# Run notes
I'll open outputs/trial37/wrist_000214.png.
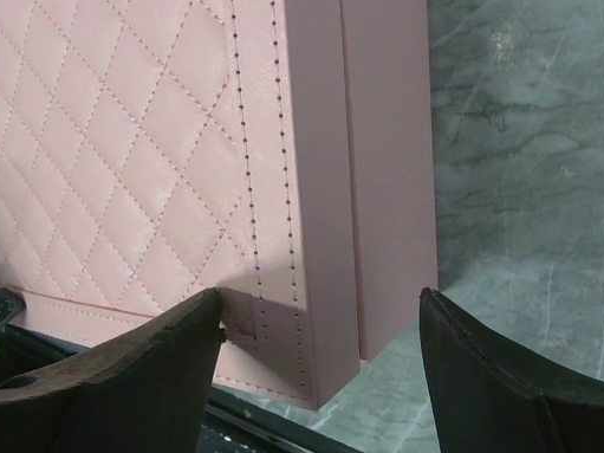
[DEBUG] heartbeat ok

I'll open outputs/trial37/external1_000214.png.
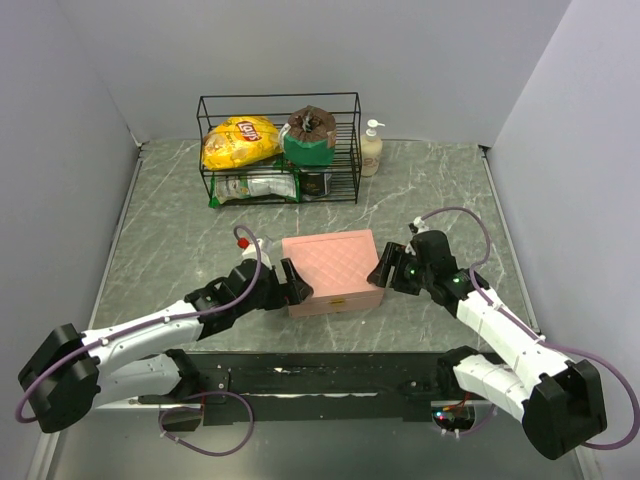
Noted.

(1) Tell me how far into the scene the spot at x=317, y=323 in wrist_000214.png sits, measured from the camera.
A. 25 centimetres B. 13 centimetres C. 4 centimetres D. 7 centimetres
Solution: B
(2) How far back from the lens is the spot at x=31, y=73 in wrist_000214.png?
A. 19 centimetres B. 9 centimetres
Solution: A
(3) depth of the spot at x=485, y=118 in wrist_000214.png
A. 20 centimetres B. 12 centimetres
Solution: A
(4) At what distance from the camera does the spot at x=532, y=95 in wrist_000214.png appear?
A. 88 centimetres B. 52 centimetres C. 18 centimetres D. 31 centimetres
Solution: C
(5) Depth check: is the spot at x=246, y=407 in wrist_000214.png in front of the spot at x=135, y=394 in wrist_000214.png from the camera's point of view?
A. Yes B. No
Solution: B
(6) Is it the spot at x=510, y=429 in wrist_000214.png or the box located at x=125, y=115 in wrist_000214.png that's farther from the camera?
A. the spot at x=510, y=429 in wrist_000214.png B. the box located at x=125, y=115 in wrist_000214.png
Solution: B
